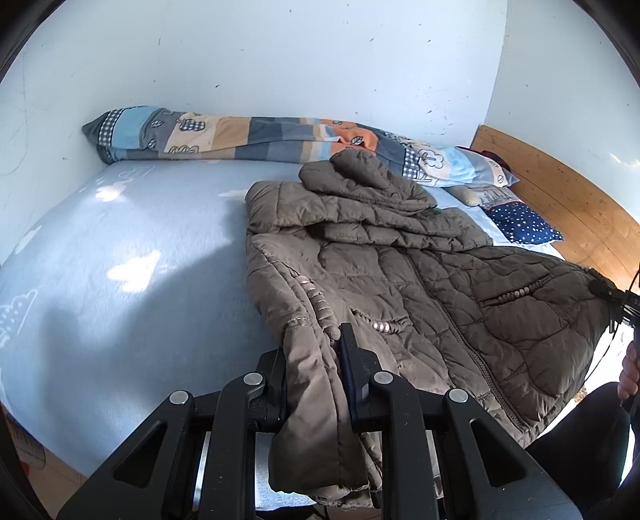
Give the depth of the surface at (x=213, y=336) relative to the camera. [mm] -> Approx. 257 mm
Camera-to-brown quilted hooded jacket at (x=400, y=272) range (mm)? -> Approx. 347 mm
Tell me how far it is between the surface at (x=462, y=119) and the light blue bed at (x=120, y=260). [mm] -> Approx. 1786 mm
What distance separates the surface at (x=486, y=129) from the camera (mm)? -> Approx. 1154 mm
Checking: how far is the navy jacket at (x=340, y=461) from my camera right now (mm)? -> No navy jacket in this image
